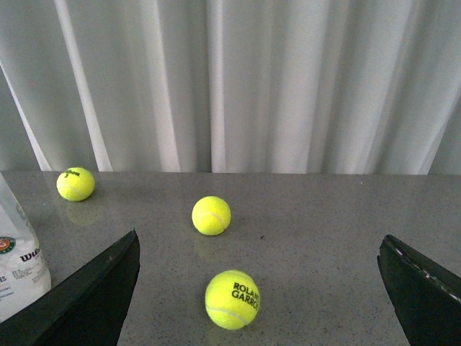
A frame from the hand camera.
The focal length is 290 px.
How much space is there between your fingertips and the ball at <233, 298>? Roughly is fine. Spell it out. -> twenty-six centimetres
